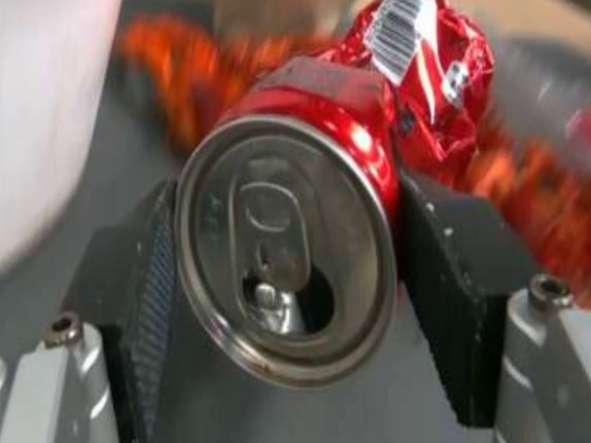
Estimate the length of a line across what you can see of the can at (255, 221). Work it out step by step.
Actual size ≈ 5.0 cm
Endpoints: (176, 221), (391, 223)
Apparent size = √((391 − 176)² + (223 − 221)²) = 215 px
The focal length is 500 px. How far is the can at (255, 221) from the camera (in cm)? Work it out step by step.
Distance from the camera = focal length × actual size / apparent size = 500 × 5.0 / 215 = 11.6 cm
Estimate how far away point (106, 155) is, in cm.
21.6
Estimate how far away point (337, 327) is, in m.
0.116
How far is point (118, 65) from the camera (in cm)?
27.5
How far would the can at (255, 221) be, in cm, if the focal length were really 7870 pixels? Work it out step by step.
Distance from the camera = focal length × actual size / apparent size = 7870 × 5.0 / 215 = 183.0 cm
